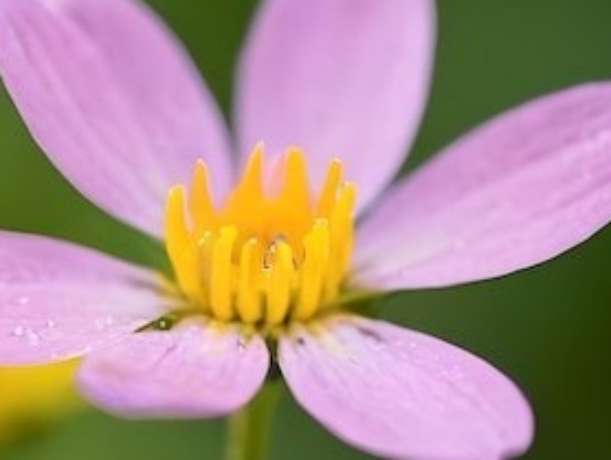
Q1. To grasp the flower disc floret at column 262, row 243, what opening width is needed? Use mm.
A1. Maybe 11 millimetres.

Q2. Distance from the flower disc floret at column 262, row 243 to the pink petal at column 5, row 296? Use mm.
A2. Around 20 millimetres.

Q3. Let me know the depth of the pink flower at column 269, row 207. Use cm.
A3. I'd say 18 centimetres.

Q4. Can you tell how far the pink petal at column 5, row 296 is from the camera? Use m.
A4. Estimated at 0.16 metres.

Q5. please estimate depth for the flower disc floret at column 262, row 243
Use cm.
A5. Maybe 18 centimetres.

